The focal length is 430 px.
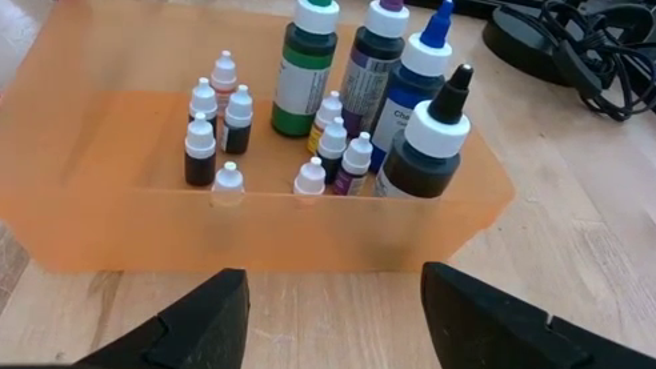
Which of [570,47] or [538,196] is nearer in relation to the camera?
[538,196]

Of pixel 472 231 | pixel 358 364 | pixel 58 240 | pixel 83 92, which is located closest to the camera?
pixel 58 240

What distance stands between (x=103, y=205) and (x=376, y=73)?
7.56 inches

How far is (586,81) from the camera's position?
0.435 meters

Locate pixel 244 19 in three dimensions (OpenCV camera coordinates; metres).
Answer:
(-0.059, -0.117, 0.307)

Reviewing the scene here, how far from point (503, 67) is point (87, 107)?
1.392ft

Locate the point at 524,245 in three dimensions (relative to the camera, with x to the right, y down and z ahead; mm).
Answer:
(131, 41, 296)

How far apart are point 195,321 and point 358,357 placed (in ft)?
0.523

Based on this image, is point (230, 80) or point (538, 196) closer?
point (230, 80)

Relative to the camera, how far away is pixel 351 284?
241mm

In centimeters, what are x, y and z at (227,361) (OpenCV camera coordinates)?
(-1.9, 3.3, 7.9)

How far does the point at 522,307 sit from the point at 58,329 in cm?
19.5

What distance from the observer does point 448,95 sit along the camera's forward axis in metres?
0.192

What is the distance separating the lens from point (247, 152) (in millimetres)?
301

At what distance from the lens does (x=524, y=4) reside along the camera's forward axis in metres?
0.621

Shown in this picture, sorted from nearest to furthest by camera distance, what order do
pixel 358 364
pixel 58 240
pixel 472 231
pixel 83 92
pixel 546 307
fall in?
pixel 58 240, pixel 358 364, pixel 472 231, pixel 546 307, pixel 83 92

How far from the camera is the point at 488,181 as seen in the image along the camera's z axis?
23.0 cm

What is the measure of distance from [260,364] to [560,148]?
0.333 m

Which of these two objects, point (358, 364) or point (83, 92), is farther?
point (83, 92)

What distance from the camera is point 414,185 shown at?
210 mm

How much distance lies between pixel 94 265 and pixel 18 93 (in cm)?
9.3

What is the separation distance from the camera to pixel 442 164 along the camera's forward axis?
0.671 feet

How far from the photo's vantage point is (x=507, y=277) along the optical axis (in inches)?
10.70
